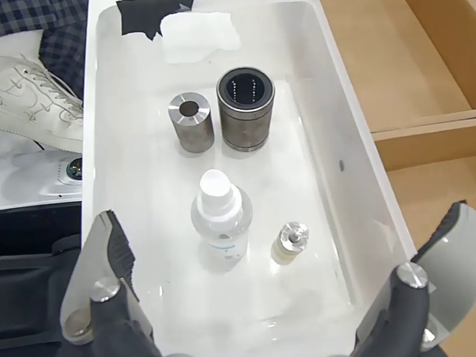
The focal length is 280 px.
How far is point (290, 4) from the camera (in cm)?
25.5
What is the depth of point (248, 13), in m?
0.256
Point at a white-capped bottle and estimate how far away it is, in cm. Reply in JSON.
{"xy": [222, 209], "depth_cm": 15.0}
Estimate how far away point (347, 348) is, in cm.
23.9
